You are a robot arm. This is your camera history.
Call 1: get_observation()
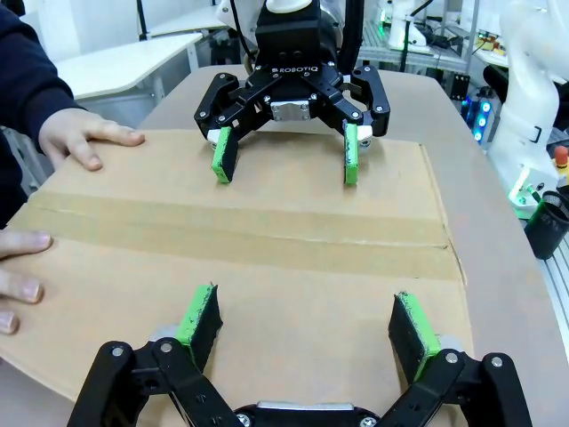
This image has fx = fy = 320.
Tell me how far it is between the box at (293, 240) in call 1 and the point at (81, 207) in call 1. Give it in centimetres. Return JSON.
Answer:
{"answer_cm": 17.0}
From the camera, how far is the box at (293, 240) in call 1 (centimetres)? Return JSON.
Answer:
{"answer_cm": 19.2}
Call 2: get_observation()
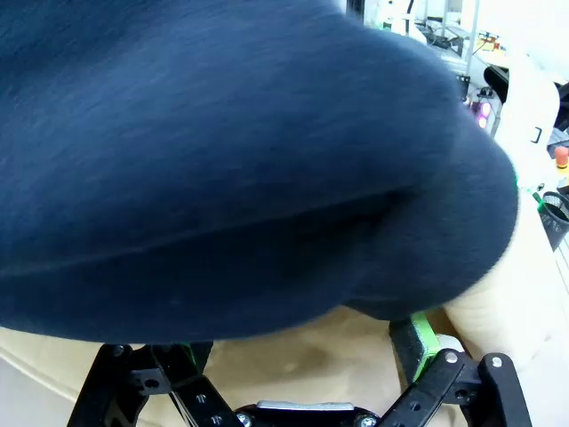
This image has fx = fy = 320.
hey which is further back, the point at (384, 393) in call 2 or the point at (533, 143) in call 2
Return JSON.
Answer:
{"answer": "point at (533, 143) in call 2"}
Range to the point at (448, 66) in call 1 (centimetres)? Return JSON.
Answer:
{"answer_cm": 127.4}
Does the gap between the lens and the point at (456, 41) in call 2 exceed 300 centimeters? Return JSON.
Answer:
{"answer": false}
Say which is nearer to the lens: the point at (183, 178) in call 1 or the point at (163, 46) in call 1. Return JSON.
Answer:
{"answer": "point at (183, 178) in call 1"}
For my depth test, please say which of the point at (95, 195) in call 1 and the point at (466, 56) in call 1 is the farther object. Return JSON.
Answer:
{"answer": "point at (466, 56) in call 1"}
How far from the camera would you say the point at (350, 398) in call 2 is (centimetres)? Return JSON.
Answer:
{"answer_cm": 21.4}
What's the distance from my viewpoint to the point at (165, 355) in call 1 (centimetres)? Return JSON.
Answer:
{"answer_cm": 9.5}
